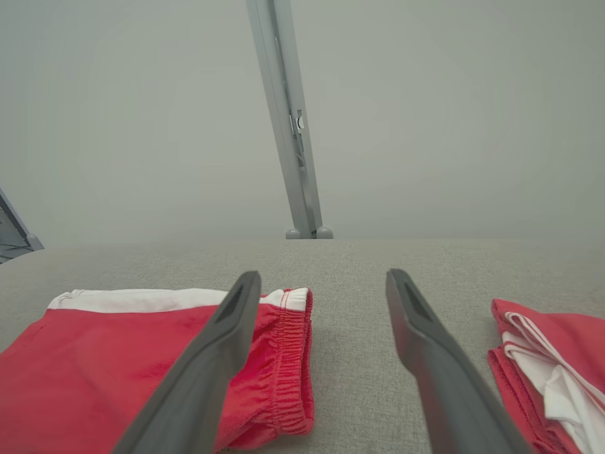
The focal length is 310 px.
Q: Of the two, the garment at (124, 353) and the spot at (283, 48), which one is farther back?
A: spot at (283, 48)
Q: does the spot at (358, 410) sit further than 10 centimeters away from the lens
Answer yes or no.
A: yes
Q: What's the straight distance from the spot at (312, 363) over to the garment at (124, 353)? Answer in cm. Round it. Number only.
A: 15
